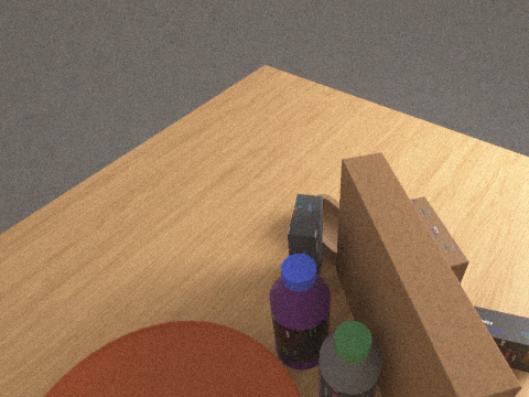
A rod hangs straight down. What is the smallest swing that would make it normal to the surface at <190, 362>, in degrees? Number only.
0
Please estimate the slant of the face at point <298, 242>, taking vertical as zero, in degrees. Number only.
0
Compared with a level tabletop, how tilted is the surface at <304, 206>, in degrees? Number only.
0
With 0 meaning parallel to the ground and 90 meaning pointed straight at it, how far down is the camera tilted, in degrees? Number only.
44
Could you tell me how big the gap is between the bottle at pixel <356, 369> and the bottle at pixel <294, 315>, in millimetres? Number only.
12
